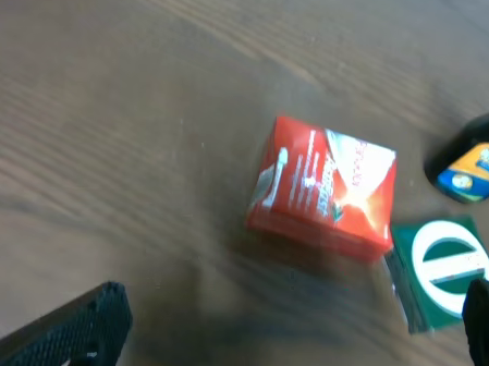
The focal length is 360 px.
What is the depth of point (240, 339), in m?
0.187
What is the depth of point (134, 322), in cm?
17.9
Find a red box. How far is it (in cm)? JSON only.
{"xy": [322, 199], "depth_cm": 20.5}
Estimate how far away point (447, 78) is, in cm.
35.5
